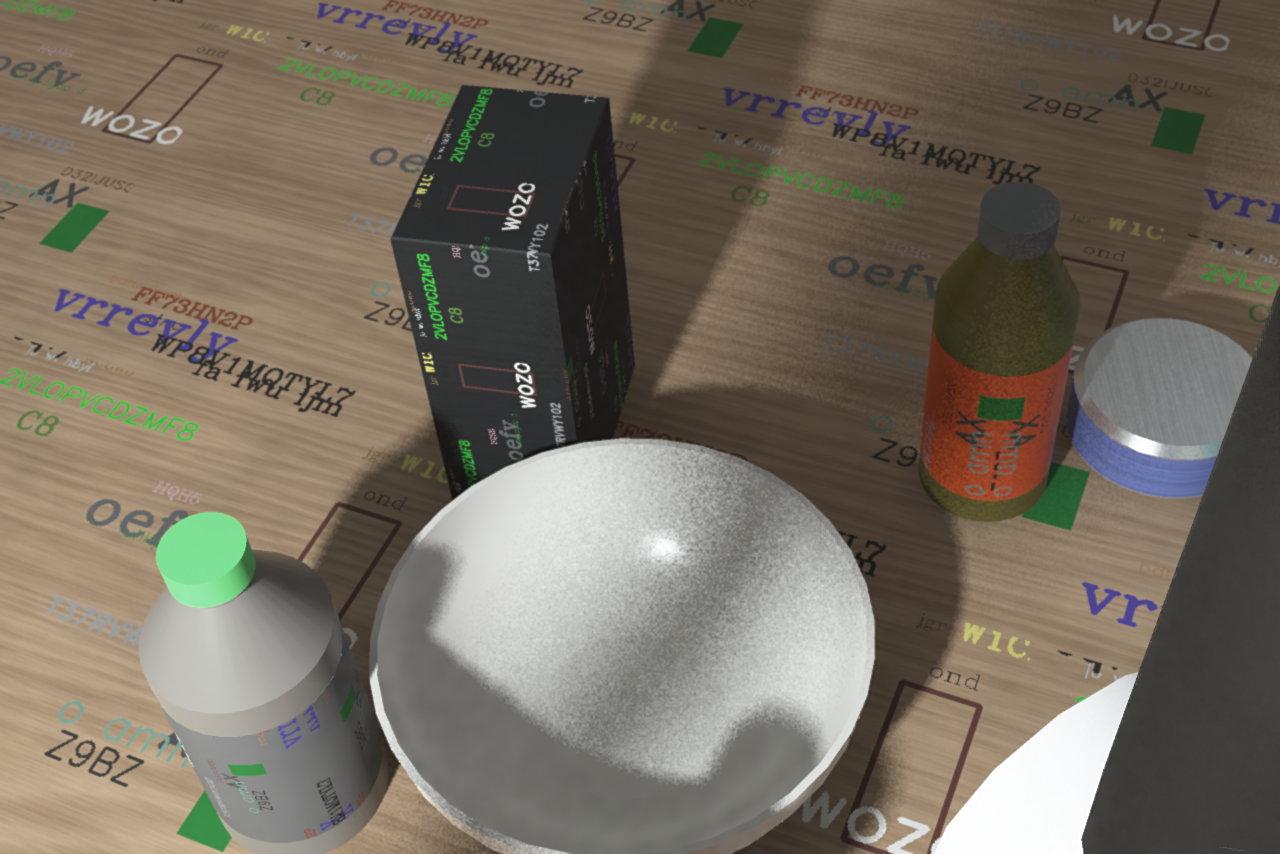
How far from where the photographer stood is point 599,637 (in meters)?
0.701

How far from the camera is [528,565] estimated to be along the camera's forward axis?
0.704m

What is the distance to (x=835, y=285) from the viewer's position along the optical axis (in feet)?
2.746

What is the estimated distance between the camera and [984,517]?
73.1 cm

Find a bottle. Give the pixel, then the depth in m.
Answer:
[262, 690], 0.565 m

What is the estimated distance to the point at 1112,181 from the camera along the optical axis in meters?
0.875

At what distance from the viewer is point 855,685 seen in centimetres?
62.7

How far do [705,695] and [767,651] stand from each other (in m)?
0.031

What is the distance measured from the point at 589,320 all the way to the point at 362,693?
0.601 ft

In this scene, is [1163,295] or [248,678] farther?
[1163,295]

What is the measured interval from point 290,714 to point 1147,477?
0.381 meters

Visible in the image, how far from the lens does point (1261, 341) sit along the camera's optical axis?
1.050 ft

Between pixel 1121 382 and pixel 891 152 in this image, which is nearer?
pixel 1121 382

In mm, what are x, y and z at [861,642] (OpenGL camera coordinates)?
(84, -82, -633)

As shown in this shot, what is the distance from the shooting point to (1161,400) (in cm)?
72.7

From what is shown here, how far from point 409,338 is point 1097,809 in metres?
0.485

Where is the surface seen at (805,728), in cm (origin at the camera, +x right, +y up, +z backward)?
(6.5, -11.8, -64.7)

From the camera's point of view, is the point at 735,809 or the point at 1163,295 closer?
the point at 735,809
